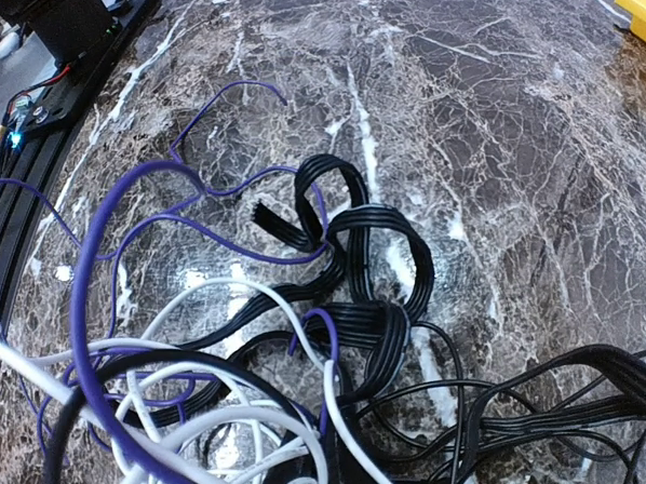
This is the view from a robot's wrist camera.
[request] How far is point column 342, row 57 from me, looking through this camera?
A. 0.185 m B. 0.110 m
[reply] A
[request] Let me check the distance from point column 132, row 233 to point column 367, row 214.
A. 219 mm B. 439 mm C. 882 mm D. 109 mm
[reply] D
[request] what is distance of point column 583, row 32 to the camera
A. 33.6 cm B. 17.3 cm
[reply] B
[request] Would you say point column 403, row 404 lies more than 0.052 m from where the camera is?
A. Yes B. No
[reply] A
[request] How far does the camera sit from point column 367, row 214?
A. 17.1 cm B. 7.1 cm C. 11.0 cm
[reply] C
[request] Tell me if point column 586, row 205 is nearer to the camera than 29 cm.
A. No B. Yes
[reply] B
